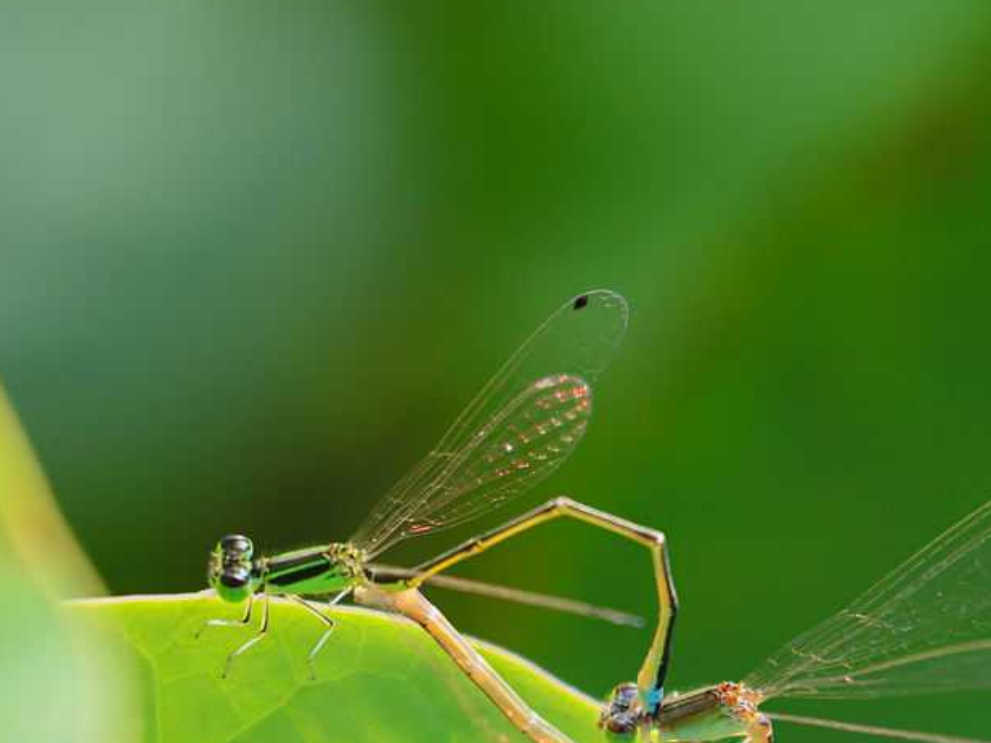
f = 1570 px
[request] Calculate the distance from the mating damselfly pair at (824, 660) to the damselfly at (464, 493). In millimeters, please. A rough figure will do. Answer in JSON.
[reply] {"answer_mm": 17}
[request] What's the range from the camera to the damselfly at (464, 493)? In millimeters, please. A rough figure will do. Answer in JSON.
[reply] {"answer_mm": 66}
